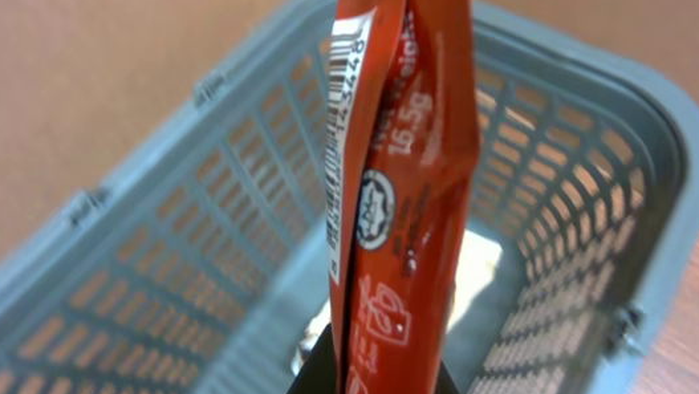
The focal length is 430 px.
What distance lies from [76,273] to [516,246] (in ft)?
1.301

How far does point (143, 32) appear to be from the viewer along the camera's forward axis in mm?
324

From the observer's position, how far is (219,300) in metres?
0.404

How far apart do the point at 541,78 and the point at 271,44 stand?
0.191 meters

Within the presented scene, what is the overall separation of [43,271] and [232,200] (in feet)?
0.445

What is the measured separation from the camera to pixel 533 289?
1.278ft

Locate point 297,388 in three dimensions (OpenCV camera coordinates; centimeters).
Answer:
(-0.8, 2.9, 6.6)

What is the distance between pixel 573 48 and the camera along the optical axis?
26.7 centimetres

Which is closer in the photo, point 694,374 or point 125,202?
point 125,202

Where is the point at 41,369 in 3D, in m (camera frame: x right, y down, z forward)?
(-0.195, 0.109, 0.280)

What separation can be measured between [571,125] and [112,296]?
34.0 centimetres

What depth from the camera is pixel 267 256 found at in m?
0.439

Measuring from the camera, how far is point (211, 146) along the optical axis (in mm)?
306

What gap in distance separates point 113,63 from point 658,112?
0.366 m

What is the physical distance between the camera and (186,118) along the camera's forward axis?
0.942ft

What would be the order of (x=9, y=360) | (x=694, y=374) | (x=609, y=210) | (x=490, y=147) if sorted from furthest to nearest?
1. (x=694, y=374)
2. (x=490, y=147)
3. (x=609, y=210)
4. (x=9, y=360)

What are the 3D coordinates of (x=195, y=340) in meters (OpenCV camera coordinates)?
(-0.141, 0.132, 0.403)

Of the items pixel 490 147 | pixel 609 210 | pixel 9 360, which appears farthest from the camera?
pixel 490 147

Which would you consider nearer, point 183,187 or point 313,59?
point 183,187

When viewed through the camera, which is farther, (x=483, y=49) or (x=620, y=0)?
(x=620, y=0)

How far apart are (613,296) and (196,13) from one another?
356 mm

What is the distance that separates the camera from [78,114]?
317 mm

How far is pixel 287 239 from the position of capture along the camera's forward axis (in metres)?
0.457
